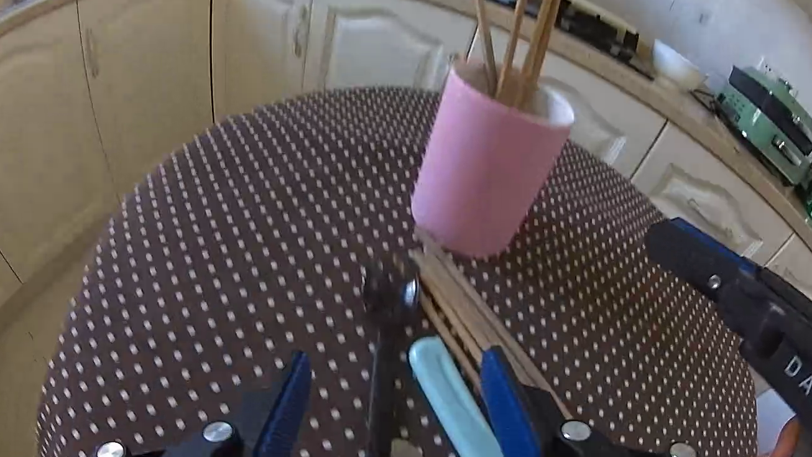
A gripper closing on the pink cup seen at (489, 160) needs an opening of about 3 inches.
